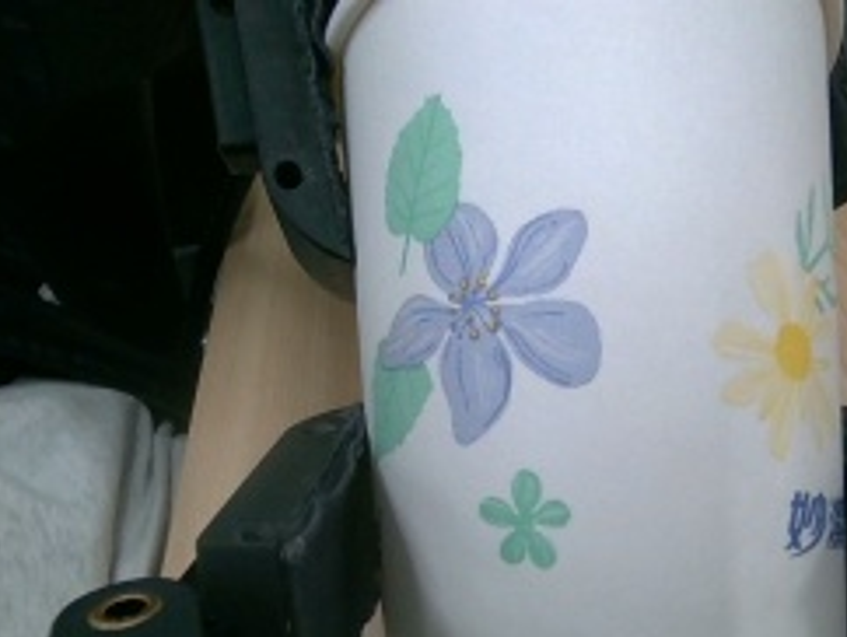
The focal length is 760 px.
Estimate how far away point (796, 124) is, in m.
0.08
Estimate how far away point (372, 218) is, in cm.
8.2
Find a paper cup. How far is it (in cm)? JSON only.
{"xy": [589, 141], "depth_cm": 7.2}
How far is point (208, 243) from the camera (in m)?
0.37
